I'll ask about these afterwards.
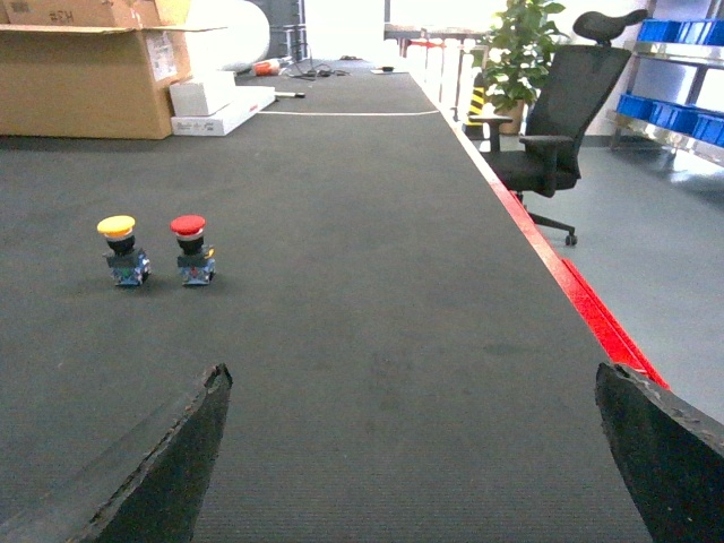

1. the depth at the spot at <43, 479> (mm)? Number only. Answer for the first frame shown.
323
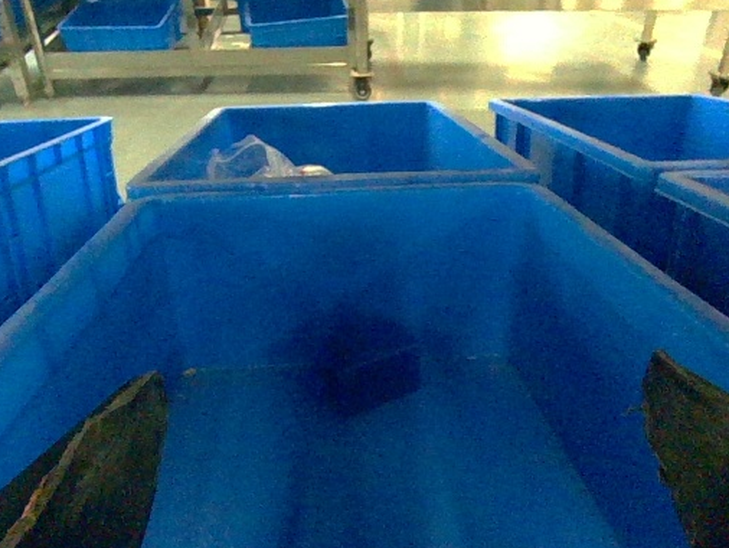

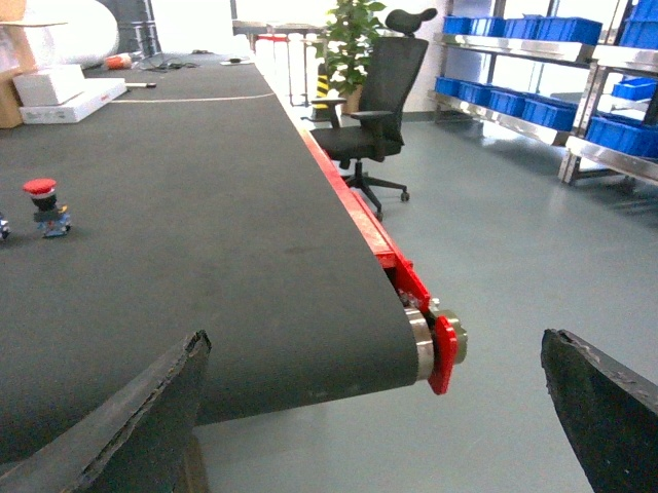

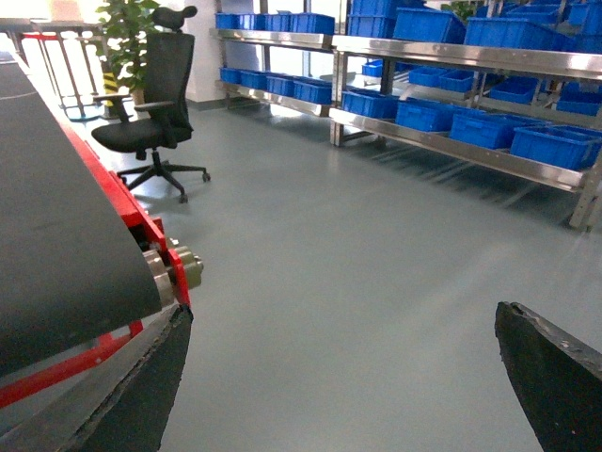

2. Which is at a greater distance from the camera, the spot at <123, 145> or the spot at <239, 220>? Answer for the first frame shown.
spot at <123, 145>
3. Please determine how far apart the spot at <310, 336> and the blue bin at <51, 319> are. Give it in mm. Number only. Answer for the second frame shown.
251
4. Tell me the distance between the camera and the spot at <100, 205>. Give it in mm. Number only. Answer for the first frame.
771
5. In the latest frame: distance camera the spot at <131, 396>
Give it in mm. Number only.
72
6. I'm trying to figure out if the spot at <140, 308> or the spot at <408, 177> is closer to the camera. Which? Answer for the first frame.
spot at <140, 308>
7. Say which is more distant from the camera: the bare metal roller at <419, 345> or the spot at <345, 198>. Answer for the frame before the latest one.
spot at <345, 198>
